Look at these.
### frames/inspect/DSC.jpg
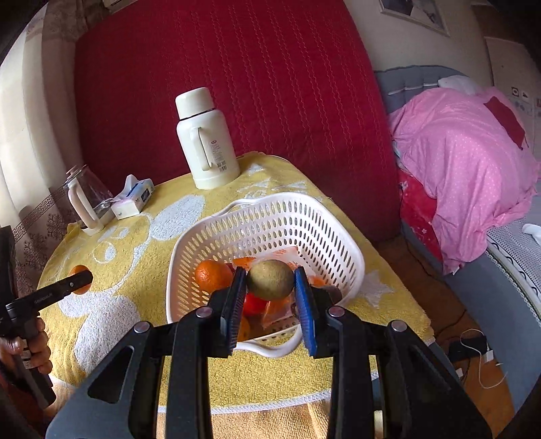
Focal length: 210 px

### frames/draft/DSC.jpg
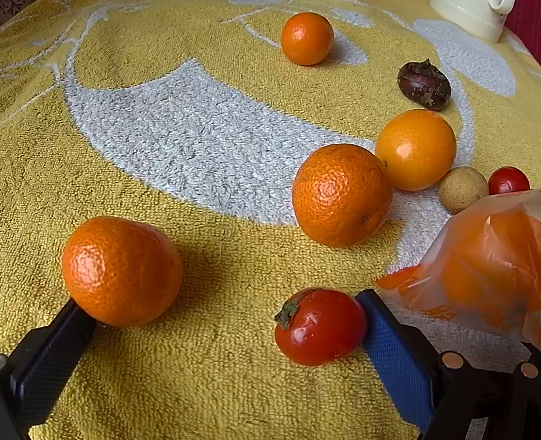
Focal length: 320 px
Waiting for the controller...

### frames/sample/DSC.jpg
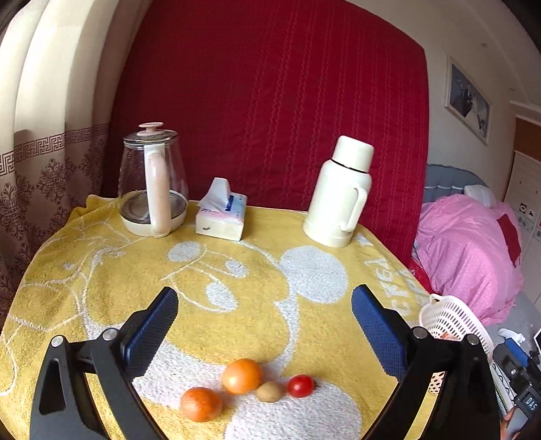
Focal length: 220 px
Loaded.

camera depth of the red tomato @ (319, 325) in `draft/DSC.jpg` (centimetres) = 9
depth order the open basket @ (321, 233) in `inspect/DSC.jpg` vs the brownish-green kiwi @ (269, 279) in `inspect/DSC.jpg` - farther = open basket
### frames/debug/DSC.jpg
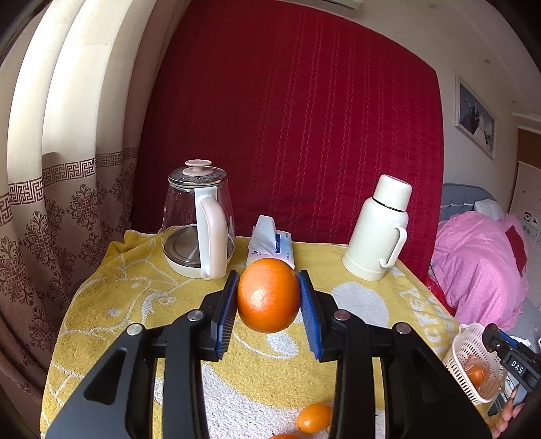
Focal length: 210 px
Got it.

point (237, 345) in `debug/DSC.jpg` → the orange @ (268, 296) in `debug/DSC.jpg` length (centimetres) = 22
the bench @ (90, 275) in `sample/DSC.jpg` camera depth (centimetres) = 23
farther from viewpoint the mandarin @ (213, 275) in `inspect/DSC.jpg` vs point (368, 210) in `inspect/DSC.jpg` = point (368, 210) in `inspect/DSC.jpg`
